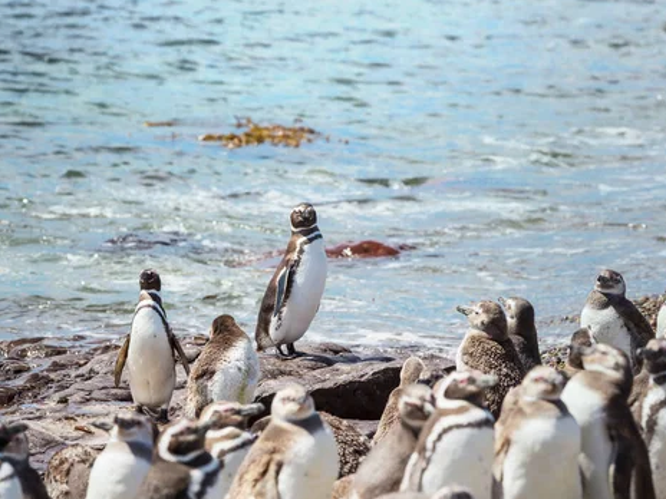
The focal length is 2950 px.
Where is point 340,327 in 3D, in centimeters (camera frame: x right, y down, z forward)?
(7, 66, 2470)

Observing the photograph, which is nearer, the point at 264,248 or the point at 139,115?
the point at 264,248

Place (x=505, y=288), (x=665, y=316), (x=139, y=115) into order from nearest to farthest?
1. (x=665, y=316)
2. (x=505, y=288)
3. (x=139, y=115)

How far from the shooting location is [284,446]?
37.3 feet

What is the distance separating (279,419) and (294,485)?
49 cm

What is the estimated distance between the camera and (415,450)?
35.4ft

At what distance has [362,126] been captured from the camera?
5305 cm

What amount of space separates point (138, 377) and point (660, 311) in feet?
14.2

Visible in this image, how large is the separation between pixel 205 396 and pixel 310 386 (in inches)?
46.5

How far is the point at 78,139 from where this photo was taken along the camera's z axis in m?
47.6

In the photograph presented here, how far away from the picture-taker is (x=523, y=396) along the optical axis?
11.1 metres

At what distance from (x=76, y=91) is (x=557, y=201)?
807 inches

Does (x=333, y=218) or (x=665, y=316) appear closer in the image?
(x=665, y=316)

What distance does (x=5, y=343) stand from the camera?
2302 cm

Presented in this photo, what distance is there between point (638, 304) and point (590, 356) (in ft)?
38.9

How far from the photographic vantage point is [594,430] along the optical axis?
11086 mm

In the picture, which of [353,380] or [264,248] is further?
[264,248]

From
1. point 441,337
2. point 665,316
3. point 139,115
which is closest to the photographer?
point 665,316

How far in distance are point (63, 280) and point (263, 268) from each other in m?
2.30

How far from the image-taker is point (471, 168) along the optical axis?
145ft

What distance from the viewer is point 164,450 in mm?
10515

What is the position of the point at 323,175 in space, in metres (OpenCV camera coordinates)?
(-0.14, -1.07, 42.79)

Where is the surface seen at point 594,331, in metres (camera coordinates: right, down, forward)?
(1.57, 0.50, 17.73)
